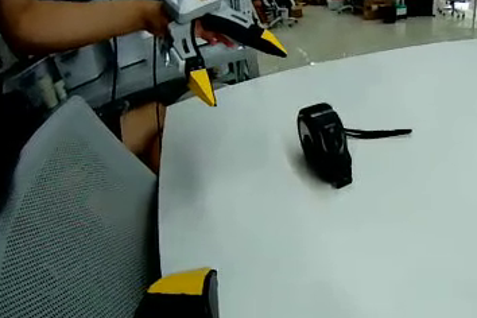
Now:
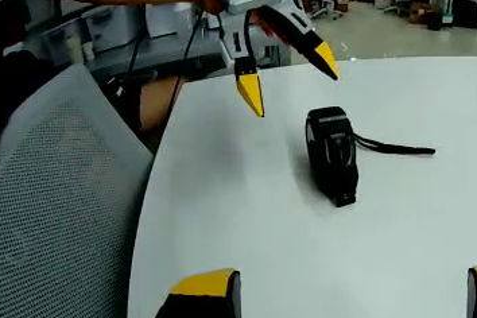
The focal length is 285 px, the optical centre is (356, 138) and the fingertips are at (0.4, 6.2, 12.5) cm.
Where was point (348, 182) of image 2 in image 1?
[343, 166]
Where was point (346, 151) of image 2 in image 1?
[339, 139]
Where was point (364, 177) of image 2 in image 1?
[355, 161]
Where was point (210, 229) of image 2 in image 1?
[221, 229]
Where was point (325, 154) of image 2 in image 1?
[321, 143]
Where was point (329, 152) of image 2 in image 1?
[325, 142]
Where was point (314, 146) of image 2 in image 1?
[309, 139]
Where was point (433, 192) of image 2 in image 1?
[417, 165]
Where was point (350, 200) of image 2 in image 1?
[348, 181]
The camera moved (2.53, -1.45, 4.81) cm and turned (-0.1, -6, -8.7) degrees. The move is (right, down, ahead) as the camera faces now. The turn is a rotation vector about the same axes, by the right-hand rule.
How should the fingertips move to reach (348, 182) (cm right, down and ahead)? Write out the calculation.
Same point in image 1: (343, 166)
Lens distortion: small
Without the rotation = (343, 166) rotated by (0.1, 6, 8.7) degrees = (369, 165)
Disparity in x = 369 - 348 = 21 px
Pixels from centre = 369 - 356 = 13 px
Depth = (focal length * move right - pixels from centre * move ahead) / disparity = (285 * 2.53 - 13 * 4.81) / 21 = (721.05 - 62.53) / 21 = 658.52 / 21 = 31.4 cm
Right of the camera = (x - centre x) * depth / focal length = (348 - 356) * 31.4 / 285 = -0.9 cm
Down from the camera = (y - centre y) * depth / focal length = (182 - 138) * 31.4 / 285 = 4.8 cm
From the fingertips = (right, down, depth) - fingertips = (-0.9, 4.8, 31.4) - (0.4, 6.2, 12.5) = (-1.3, -1.4, 18.9) cm
Would the fingertips close on that exact spot? no
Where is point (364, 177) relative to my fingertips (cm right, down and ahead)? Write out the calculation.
Same point in image 1: (355, 161)
Lens distortion: small
Without the rotation = (355, 161) rotated by (0.1, 6, 8.7) degrees = (381, 162)
Disparity in x = 381 - 364 = 17 px
Pixels from centre = 381 - 356 = 25 px
Depth = (focal length * move right - pixels from centre * move ahead) / disparity = (285 * 2.53 - 25 * 4.81) / 17 = (721.05 - 120.25) / 17 = 600.8 / 17 = 35.3 cm
Right of the camera = (x - centre x) * depth / focal length = (364 - 356) * 35.3 / 285 = 1.0 cm
Down from the camera = (y - centre y) * depth / focal length = (177 - 138) * 35.3 / 285 = 4.8 cm
From the fingertips = (right, down, depth) - fingertips = (1.0, 4.8, 35.3) - (0.4, 6.2, 12.5) = (0.6, -1.4, 22.8) cm
Would the fingertips close on that exact spot? no
